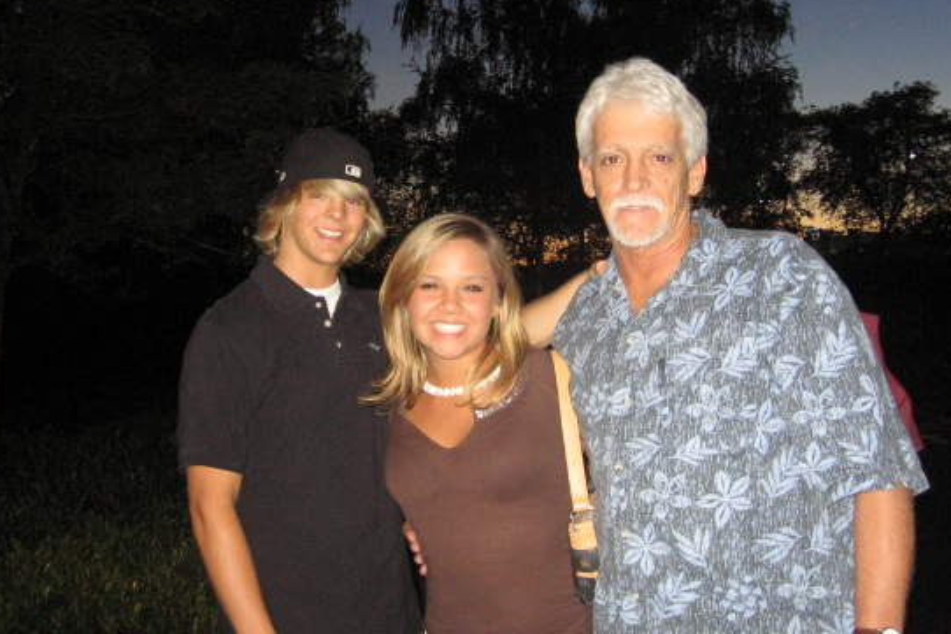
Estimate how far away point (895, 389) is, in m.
2.002
